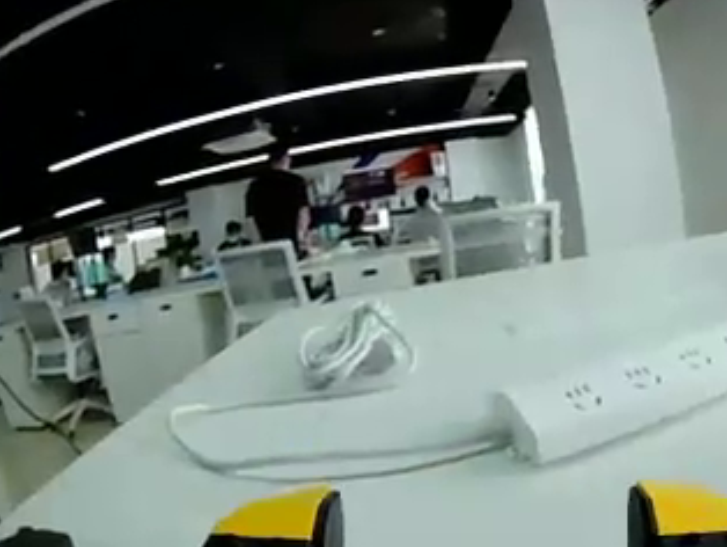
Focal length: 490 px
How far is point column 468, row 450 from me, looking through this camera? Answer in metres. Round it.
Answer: 0.29 metres or so.
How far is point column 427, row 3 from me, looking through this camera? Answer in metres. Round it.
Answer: 3.55 metres or so.
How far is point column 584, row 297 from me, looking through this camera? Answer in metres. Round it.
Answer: 0.64 metres or so.
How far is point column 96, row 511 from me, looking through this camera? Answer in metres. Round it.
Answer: 0.29 metres or so.
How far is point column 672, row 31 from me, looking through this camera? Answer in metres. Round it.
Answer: 2.94 metres or so.
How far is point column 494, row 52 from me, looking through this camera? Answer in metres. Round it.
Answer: 4.34 metres or so.
